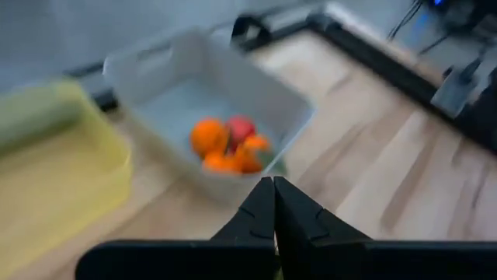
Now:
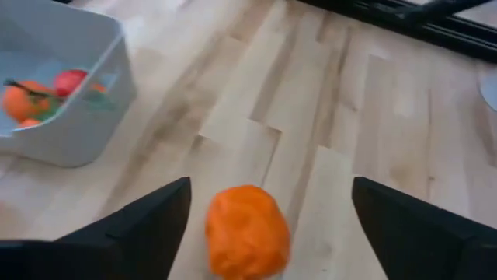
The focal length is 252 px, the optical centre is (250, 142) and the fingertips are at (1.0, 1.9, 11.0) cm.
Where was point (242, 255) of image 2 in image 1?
out of view
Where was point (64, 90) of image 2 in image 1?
[240, 137]
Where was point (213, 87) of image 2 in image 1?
[349, 176]
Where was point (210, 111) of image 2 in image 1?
[344, 199]
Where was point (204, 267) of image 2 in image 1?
out of view
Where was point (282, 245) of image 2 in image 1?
out of view
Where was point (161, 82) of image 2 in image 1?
[304, 155]
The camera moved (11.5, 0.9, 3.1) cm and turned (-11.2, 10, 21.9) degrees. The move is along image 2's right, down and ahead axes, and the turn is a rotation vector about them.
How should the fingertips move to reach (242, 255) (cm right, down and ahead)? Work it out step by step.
In image 1: out of view, so can't triangulate
Depth by eye ≈ 16.7 cm
Right of the camera = (x - centre x) × depth / focal length = (242 - 250) × 16.7 / 252 = -0.5 cm
Down from the camera = (y - centre y) × depth / focal length = (255 - 142) × 16.7 / 252 = 7.5 cm
Offset = (right, down, depth) - fingertips = (-0.5, 7.5, 16.7) - (1.0, 1.9, 11.0) = (-1.5, 5.6, 5.7) cm
Is that point where the fingertips would close? no
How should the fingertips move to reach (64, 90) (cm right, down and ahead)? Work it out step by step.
In image 1: (240, 137)
Lens distortion: small
Without the rotation = (240, 137) rotated by (11.2, -10, -21.9) degrees = (185, 100)
Shift in x = 185 - 64 = 121 px
Pixels from centre = 185 - 250 = -65 px
Depth = (focal length × move right - pixels from centre × move ahead) / shift = (252 × 11.5 - (-65) × 3.1) / 121 = (2898 - (-201.5)) / 121 = 3099.5 / 121 = 25.6 cm
Right of the camera ≈ -19.1 cm
Down from the camera ≈ -5.3 cm
Offset = (right, down, depth) - fingertips = (-19.1, -5.3, 25.6) - (1.0, 1.9, 11.0) = (-20.1, -7.2, 14.6) cm
Is that point where the fingertips would close? no
